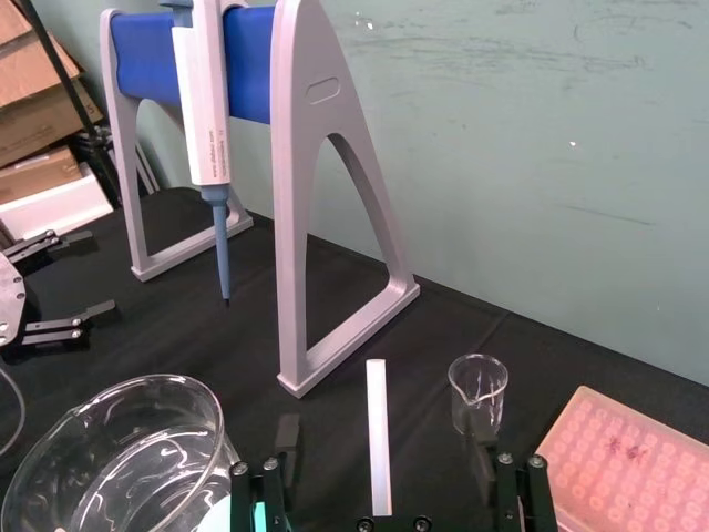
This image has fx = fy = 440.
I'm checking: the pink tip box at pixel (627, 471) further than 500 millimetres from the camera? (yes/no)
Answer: No.
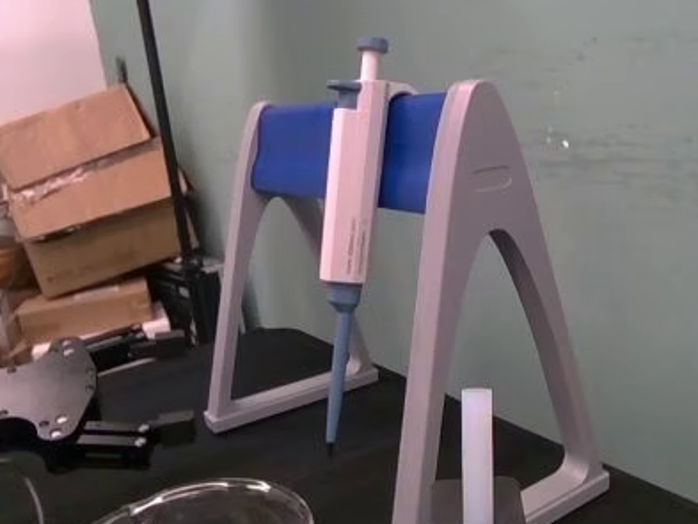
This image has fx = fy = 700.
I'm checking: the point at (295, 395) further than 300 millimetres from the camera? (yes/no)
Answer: Yes.
